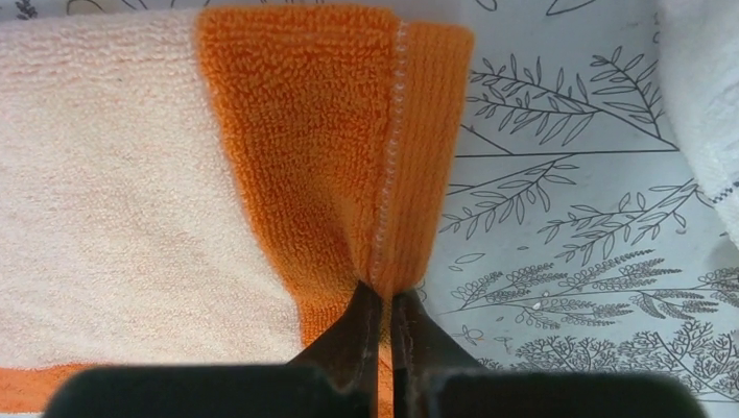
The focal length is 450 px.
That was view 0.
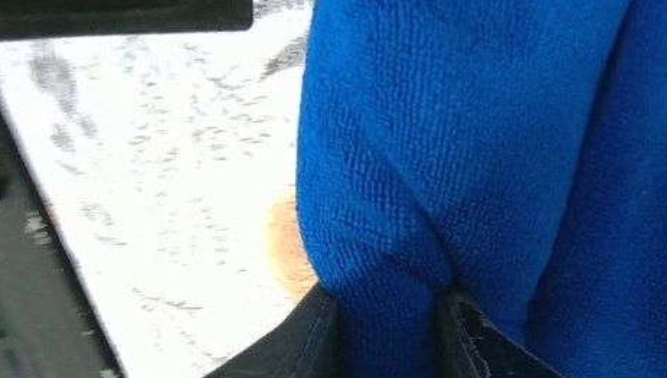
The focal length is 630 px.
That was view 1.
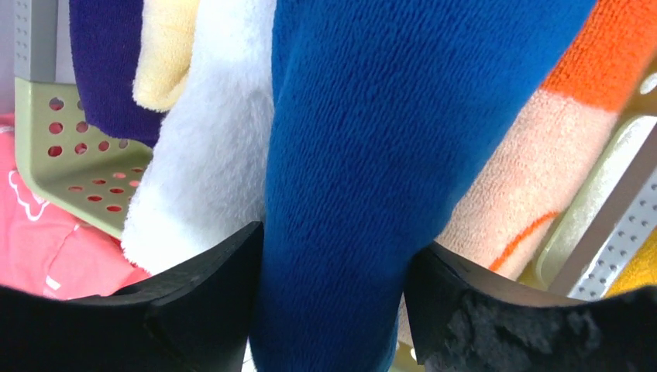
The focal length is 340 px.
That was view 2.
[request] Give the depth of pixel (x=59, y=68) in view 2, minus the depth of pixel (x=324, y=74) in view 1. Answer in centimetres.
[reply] 6.2 centimeters
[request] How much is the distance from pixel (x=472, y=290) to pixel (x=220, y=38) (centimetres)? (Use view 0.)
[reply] 10.5 centimeters
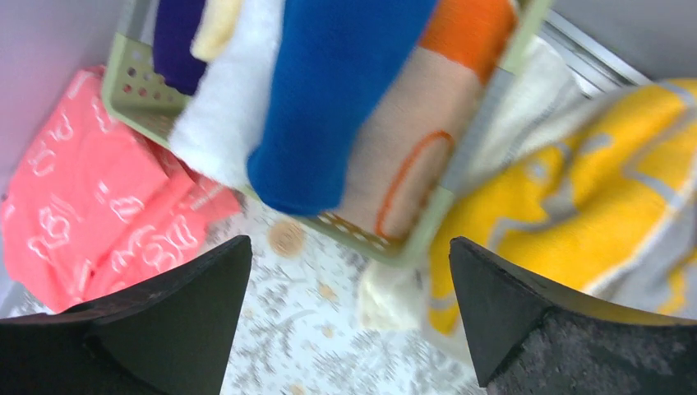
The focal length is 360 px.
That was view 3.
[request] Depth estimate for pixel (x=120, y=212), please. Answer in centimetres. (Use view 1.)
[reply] 25.3 centimeters
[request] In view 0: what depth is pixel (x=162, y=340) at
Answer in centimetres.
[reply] 17.0 centimeters
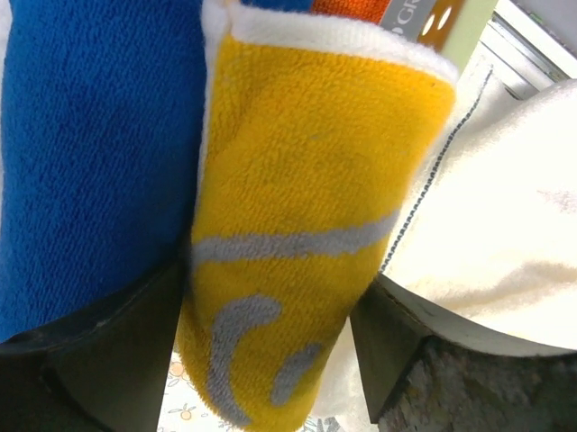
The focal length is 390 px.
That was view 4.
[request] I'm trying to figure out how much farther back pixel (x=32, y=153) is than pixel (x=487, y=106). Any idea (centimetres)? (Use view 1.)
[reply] 17.4 centimeters
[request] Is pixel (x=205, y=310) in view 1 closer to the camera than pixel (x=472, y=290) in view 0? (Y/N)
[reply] N
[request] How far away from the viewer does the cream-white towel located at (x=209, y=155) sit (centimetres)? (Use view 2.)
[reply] 14.0 centimeters
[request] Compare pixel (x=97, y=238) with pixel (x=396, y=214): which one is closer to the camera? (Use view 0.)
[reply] pixel (x=396, y=214)
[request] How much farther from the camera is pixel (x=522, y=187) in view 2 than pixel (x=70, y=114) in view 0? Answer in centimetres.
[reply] 2.1 centimeters
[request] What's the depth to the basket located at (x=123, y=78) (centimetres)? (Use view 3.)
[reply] 29.7 centimeters
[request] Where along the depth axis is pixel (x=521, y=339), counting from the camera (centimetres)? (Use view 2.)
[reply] 5.4 centimeters
